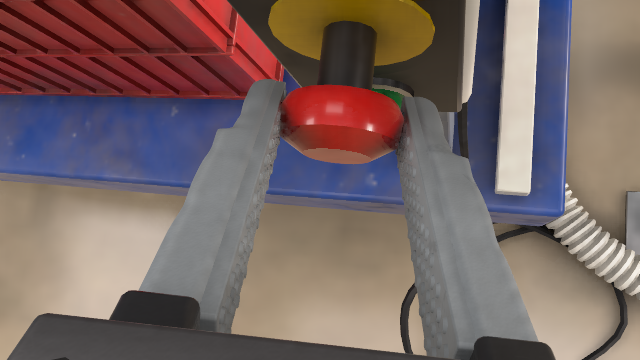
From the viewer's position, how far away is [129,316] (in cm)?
7.3

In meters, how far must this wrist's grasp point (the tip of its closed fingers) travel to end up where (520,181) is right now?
0.419

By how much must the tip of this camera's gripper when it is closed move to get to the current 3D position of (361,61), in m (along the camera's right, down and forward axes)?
(0.005, -0.013, -0.016)

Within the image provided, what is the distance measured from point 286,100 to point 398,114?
34mm

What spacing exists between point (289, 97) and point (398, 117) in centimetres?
3.3

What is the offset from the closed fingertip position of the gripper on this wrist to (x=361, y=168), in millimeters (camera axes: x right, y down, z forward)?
(44, 9, 437)

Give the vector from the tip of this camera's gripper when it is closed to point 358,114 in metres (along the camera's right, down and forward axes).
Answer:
(0.003, 0.005, -0.030)

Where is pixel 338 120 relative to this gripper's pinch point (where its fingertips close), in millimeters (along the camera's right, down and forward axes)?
(-2, 7, -31)

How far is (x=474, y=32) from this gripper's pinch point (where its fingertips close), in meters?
0.054

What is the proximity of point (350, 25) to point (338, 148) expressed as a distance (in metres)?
0.040

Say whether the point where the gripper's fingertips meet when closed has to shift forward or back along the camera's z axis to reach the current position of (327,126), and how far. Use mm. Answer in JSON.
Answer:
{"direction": "back", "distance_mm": 30}

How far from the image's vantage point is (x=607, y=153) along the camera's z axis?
0.725 m

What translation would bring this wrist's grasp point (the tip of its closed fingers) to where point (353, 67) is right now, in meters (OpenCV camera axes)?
(0.003, -0.011, -0.018)

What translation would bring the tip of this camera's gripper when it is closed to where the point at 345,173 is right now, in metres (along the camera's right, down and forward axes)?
(0.024, 0.015, 0.442)

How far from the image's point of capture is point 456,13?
143 millimetres

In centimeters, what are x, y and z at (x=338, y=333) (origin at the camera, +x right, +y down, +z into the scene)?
(3.0, 24.7, 78.3)

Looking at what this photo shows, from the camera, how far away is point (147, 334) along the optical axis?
2.43 inches

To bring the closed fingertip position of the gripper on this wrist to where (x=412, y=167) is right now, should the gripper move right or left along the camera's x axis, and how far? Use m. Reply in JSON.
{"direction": "right", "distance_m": 0.018}

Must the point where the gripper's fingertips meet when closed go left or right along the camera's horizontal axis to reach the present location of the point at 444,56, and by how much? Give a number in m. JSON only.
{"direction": "right", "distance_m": 0.037}

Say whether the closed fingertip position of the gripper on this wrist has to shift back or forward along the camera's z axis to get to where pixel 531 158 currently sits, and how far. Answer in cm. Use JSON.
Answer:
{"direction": "forward", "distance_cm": 36.3}
